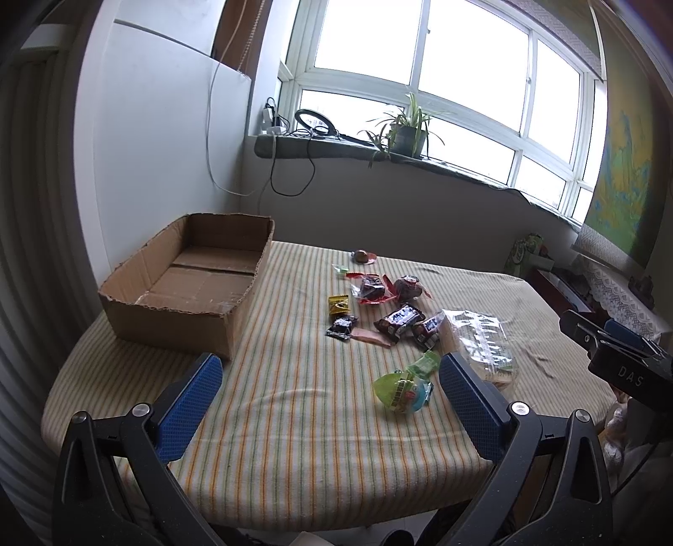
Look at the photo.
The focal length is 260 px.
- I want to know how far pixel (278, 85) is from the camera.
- Roughly 1.116 meters from the viewpoint.
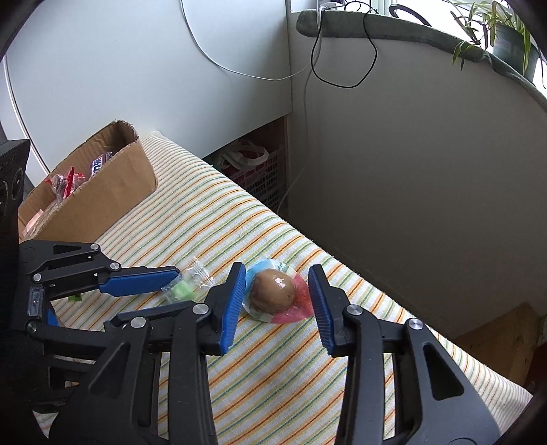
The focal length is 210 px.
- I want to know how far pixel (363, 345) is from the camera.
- Roughly 0.055 meters from the viewpoint.
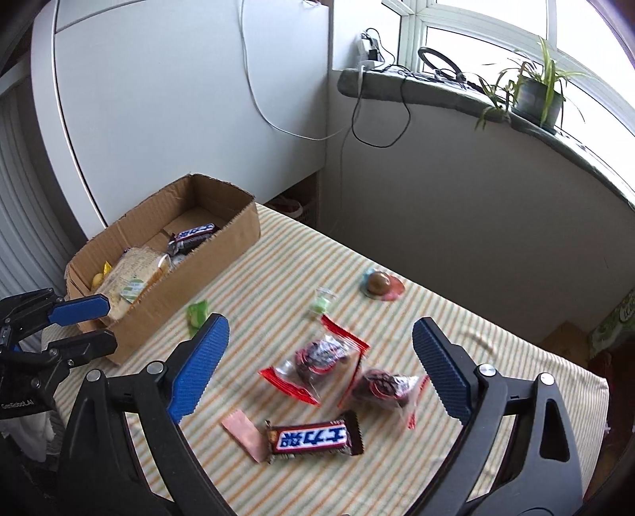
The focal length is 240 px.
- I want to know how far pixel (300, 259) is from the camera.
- Roughly 0.300 meters from the viewpoint.
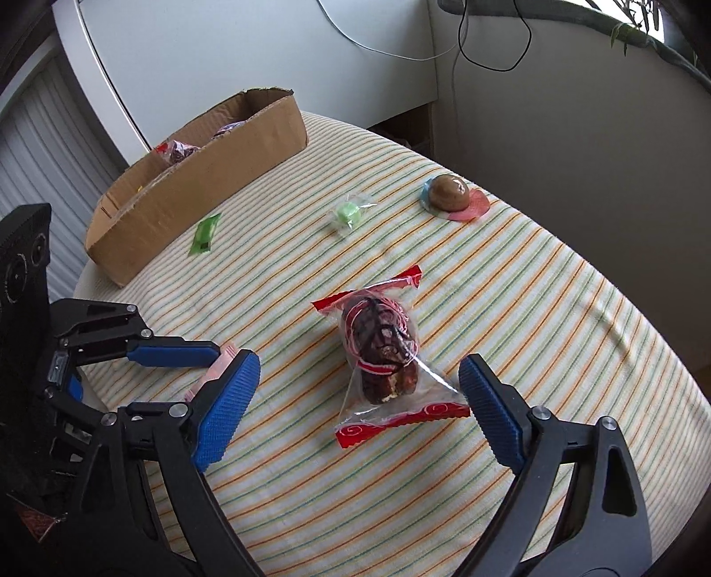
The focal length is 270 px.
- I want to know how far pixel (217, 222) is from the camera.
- Roughly 0.221 meters from the viewpoint.
